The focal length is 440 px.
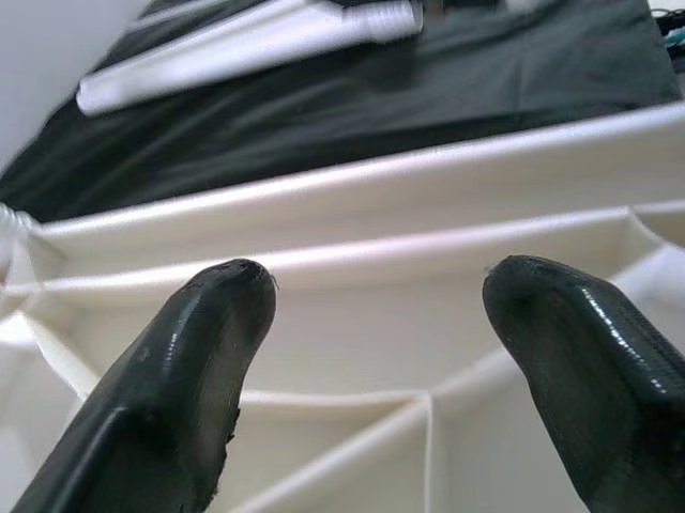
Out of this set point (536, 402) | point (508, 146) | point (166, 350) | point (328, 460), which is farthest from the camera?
point (508, 146)

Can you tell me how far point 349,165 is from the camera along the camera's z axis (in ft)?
0.921

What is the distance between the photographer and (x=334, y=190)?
239 mm

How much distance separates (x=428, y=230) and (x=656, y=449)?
167 mm

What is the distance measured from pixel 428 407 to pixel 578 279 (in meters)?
0.098

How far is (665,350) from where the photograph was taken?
0.060m

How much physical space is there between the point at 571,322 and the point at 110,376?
70 millimetres

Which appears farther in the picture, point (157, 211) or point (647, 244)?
point (157, 211)

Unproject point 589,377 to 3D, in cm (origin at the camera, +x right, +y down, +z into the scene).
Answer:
(3.7, 1.9, 6.6)

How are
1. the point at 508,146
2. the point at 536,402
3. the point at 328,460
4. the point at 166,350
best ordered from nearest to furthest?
the point at 166,350 < the point at 536,402 < the point at 328,460 < the point at 508,146

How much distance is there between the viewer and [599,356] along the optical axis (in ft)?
0.207

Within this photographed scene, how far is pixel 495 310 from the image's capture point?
3.83 inches

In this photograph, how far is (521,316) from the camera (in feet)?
0.282

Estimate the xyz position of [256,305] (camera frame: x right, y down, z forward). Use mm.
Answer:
(-19, 10, 90)

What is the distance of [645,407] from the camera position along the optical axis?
0.185 ft

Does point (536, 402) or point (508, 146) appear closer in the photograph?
point (536, 402)

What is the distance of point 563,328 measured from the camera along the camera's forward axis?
0.234 ft

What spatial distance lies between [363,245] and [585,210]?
102 mm

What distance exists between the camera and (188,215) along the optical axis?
10.55 inches

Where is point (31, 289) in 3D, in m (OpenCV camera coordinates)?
(-0.212, 0.022, 0.290)

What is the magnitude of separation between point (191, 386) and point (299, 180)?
0.196m

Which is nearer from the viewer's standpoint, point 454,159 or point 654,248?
point 654,248
